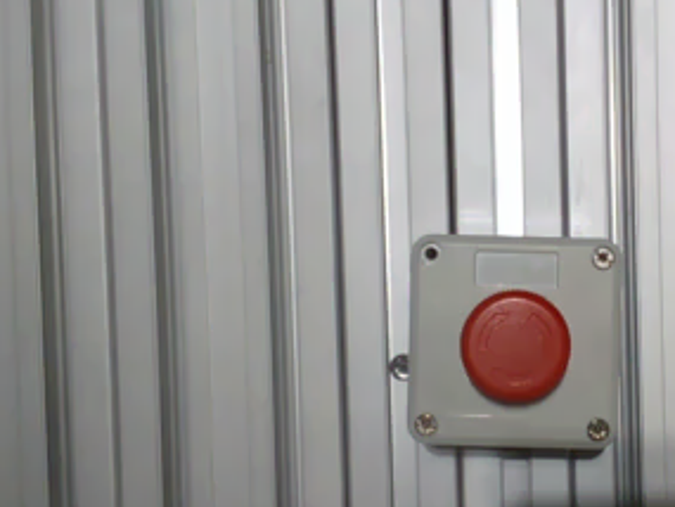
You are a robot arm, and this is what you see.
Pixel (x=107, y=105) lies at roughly 17.5 inches from the camera.
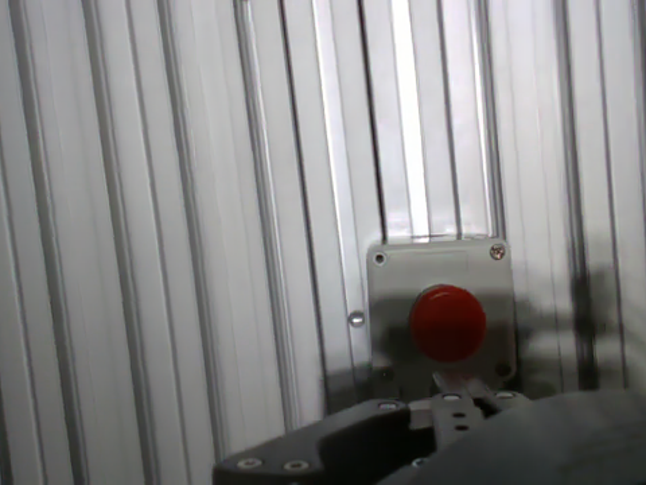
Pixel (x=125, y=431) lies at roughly 15.0 inches from the camera.
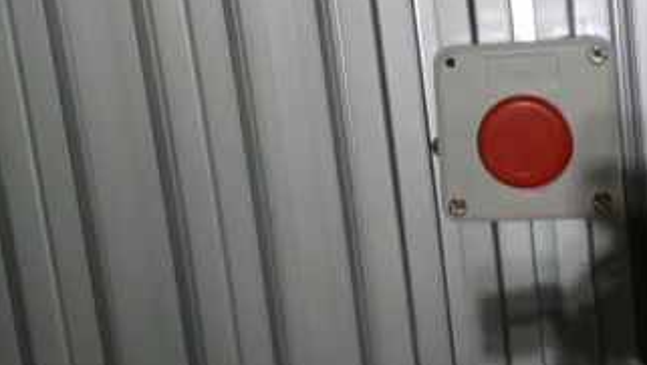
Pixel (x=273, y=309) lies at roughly 18.3 inches from the camera.
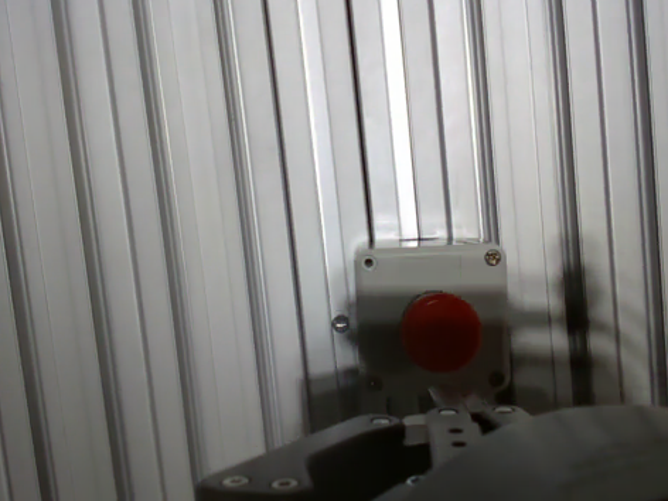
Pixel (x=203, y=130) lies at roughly 14.2 inches from the camera.
